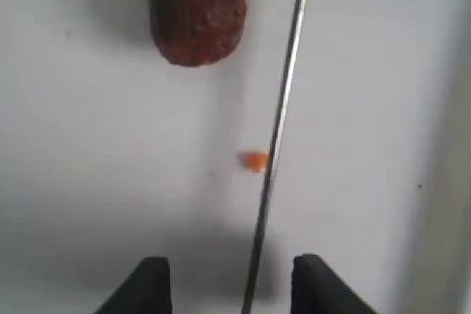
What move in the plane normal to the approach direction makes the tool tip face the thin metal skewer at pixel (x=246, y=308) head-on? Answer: 0 centimeters right, 1 centimeter down
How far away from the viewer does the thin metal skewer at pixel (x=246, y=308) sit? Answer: 13 centimeters
